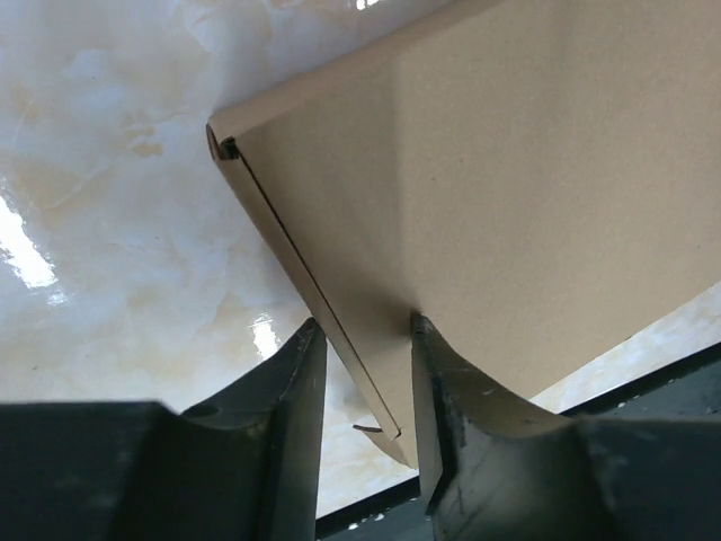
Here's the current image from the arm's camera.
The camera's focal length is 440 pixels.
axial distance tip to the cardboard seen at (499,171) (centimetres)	3
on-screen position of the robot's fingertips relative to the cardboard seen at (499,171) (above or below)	below
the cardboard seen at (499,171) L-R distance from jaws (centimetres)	4 to the right
